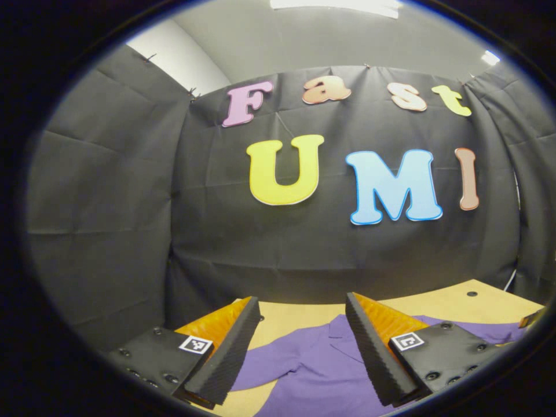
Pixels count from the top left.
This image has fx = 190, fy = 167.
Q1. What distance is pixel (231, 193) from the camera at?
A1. 32.3 in

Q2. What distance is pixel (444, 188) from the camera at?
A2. 21.3 in

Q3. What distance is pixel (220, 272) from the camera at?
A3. 31.5 in

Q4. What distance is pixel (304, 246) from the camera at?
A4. 27.7 in

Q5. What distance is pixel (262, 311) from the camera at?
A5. 24.9 in

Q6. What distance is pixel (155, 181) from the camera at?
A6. 34.7 in

